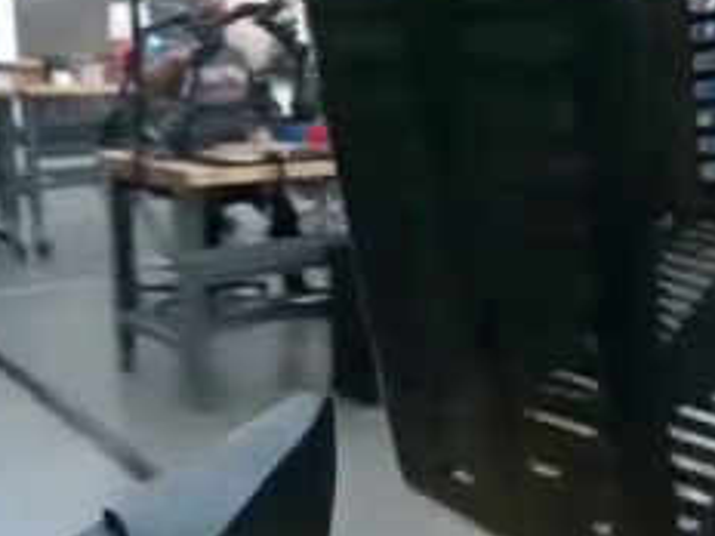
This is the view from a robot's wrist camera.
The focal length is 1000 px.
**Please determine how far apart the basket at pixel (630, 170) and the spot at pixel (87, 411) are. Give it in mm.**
3456 millimeters

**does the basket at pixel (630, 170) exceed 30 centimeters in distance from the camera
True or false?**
false

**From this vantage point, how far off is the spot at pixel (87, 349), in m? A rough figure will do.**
4.10 meters

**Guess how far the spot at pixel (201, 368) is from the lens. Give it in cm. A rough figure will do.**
384 centimeters

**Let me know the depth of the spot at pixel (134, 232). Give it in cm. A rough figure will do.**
403 centimeters

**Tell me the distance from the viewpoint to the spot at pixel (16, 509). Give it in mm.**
2761 millimeters

